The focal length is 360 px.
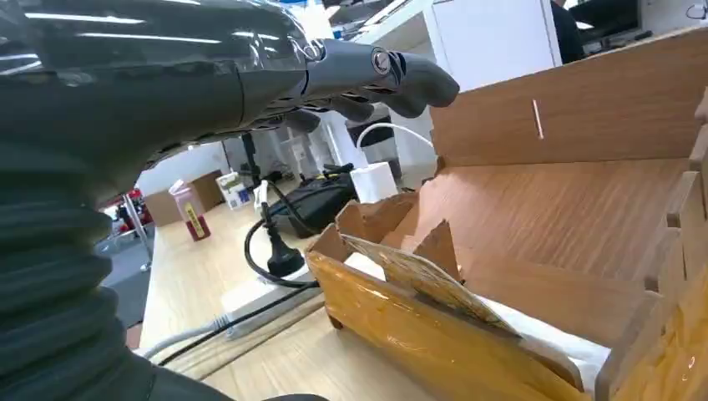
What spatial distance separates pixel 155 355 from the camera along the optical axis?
1.056ft

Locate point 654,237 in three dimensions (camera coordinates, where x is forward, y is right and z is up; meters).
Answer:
(0.152, 0.126, -0.015)

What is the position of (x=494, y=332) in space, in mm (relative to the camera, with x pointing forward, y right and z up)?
(120, 45, -44)

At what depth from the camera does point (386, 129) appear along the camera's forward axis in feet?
2.02

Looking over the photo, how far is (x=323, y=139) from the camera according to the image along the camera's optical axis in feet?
3.29

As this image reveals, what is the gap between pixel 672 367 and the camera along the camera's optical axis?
0.376ft

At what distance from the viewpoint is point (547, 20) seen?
425 millimetres

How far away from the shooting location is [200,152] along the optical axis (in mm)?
1360

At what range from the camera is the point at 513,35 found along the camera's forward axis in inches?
15.90

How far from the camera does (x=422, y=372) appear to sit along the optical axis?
17.6 cm

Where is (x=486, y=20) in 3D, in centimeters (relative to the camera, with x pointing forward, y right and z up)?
(38.5, 13.7, 19.7)

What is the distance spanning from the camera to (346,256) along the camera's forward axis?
266 millimetres
